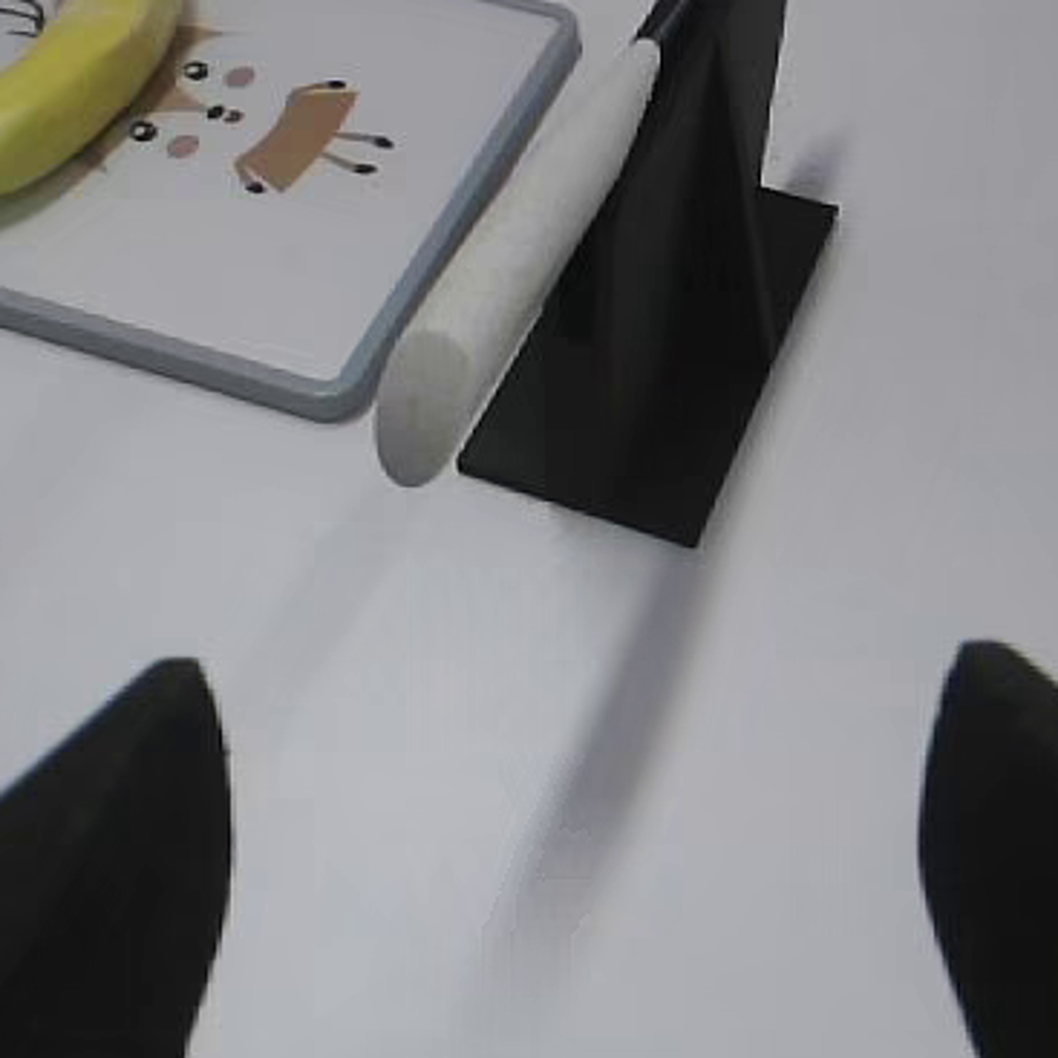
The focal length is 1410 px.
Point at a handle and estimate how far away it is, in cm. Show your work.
Position in the image: (465, 332)
Endpoints: (474, 231), (553, 279)
Span in the image = √((553 − 474)² + (279 − 231)²) = 92 px
Actual span ≈ 1.8 cm
Distance from the camera = focal length × actual span ÷ span in the image = 1410 × 1.8 ÷ 92 = 27.6 cm
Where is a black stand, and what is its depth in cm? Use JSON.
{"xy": [621, 413], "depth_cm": 39.8}
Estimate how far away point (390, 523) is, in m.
0.42
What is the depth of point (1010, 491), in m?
0.43
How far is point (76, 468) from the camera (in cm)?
42.6
